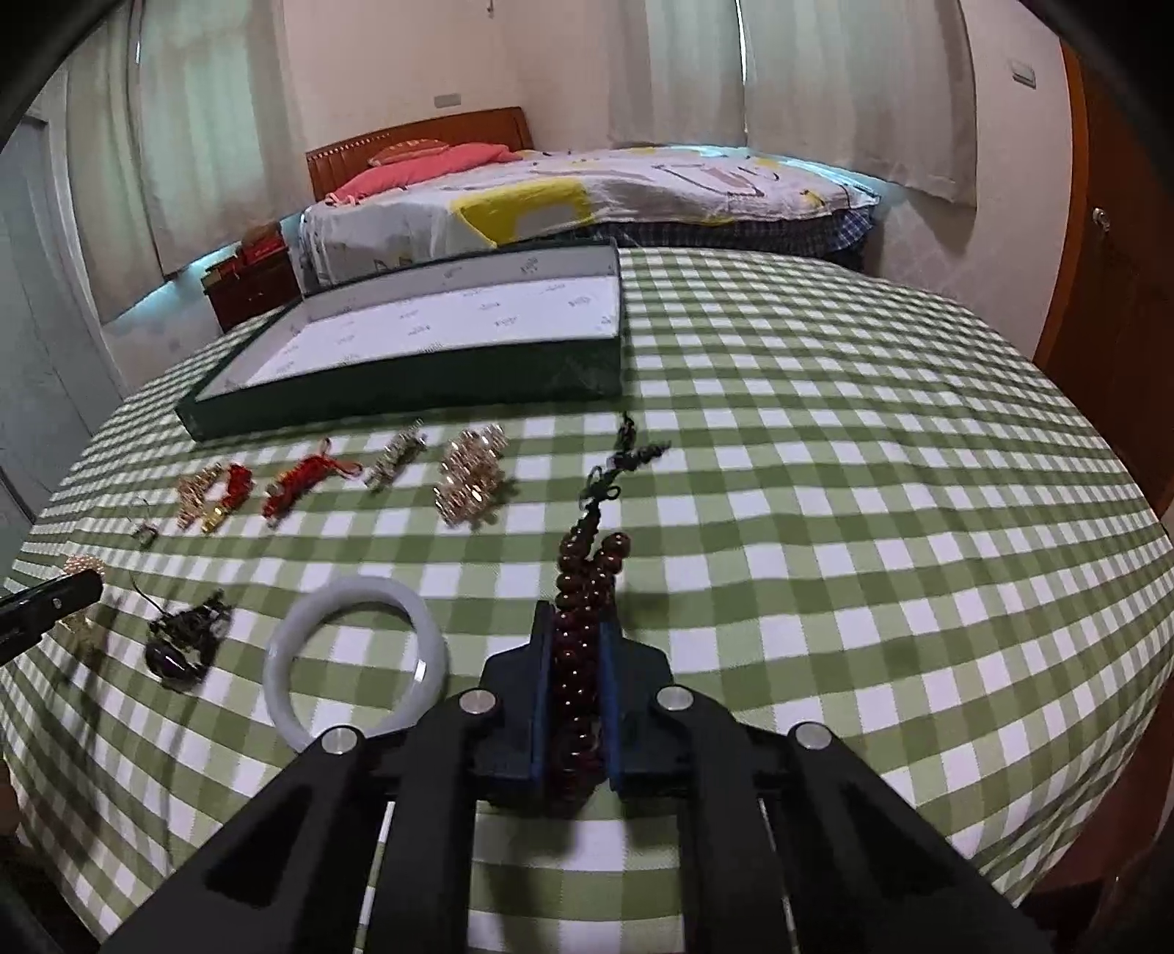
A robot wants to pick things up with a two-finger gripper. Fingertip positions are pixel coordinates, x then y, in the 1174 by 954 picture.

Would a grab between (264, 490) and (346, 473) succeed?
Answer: No

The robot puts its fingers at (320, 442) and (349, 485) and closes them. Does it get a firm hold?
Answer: No

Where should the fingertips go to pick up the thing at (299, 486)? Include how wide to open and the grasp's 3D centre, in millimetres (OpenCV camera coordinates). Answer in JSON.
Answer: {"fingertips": [[292, 460], [316, 508]], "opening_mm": 55, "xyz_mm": [-139, -11, 202]}

